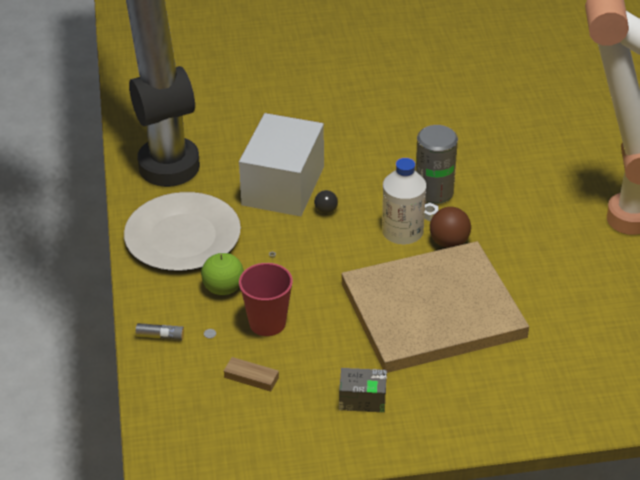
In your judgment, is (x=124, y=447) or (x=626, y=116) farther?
(x=626, y=116)

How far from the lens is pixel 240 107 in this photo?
2510mm

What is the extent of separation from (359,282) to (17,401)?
1.14m

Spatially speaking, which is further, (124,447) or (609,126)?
(609,126)

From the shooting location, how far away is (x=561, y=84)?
8.379 ft

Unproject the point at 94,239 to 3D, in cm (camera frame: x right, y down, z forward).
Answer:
(-54.4, -0.1, 335.6)

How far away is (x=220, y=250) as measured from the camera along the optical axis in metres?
2.21

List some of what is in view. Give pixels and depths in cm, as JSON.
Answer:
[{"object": "battery", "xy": [159, 331], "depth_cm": 207.3}, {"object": "bottle", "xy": [403, 204], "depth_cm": 218.0}]

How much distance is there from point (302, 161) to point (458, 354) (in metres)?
0.42

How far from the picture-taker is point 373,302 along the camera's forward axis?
2104 mm

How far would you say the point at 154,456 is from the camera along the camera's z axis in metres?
1.92

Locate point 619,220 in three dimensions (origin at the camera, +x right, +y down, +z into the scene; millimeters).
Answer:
(482, -31, 2235)

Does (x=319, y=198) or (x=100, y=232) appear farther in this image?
(x=100, y=232)

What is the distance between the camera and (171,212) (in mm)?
2290

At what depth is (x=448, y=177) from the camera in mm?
2272

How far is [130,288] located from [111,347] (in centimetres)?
95.4

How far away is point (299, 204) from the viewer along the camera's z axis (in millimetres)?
2271

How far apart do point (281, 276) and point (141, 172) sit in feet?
1.33
